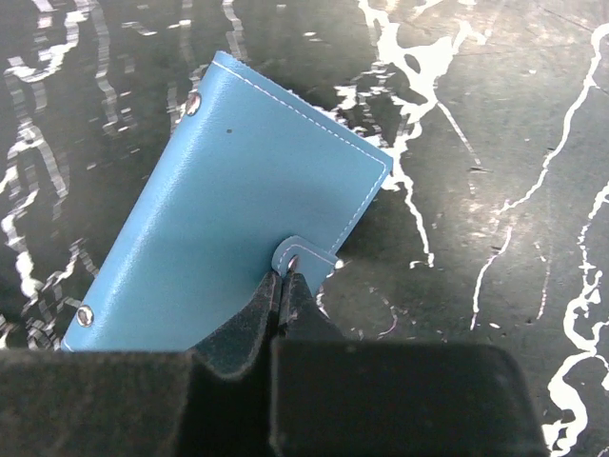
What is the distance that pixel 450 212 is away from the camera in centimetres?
18.1

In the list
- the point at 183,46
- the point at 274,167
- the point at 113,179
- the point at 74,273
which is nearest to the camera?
the point at 274,167

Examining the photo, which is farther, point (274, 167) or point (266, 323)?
point (274, 167)

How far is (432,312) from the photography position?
200 mm

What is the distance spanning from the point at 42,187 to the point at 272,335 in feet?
0.64

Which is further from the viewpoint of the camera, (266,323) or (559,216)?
(559,216)

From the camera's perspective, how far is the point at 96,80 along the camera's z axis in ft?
0.64

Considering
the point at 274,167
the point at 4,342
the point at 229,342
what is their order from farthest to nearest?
the point at 4,342 > the point at 274,167 > the point at 229,342

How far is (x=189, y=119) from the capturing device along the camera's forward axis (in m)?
0.11

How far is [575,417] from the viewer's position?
0.20 meters

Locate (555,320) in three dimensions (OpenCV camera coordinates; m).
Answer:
(0.116, 0.042, 0.188)

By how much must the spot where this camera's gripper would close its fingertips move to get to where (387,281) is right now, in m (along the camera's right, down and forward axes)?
(0.048, 0.006, 0.050)

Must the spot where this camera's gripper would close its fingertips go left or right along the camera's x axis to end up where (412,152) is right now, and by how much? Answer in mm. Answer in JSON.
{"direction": "right", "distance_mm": 53}

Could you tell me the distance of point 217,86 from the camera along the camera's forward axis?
109 millimetres

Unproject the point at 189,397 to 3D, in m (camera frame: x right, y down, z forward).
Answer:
(-0.011, 0.015, 0.037)

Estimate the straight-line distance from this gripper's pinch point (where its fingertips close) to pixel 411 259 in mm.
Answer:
72

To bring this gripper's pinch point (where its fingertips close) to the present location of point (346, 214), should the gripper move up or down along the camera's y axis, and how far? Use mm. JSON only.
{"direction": "up", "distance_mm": 24}

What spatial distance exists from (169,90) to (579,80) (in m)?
0.17

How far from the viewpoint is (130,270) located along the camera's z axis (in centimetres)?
12.0

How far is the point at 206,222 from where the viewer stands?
12.3 centimetres

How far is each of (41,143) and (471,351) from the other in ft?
0.79

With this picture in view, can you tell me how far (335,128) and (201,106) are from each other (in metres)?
0.04

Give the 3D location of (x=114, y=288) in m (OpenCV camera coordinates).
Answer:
(-0.056, 0.017, 0.121)

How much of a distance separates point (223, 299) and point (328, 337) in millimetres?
62

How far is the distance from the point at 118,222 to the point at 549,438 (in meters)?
0.25

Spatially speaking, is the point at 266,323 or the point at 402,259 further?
the point at 402,259

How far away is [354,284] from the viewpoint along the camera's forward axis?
0.20 m
